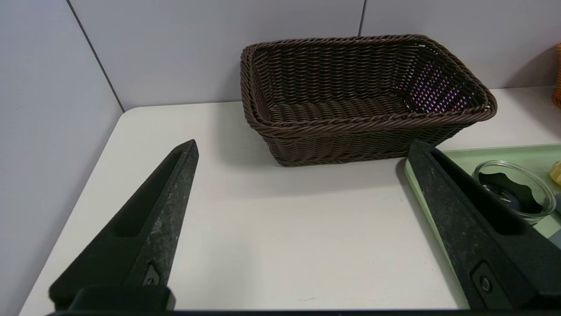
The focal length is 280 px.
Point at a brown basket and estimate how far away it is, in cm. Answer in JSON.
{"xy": [363, 97], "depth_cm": 48.6}
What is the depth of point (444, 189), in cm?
9.2
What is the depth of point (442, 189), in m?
0.093
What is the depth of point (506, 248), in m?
0.067
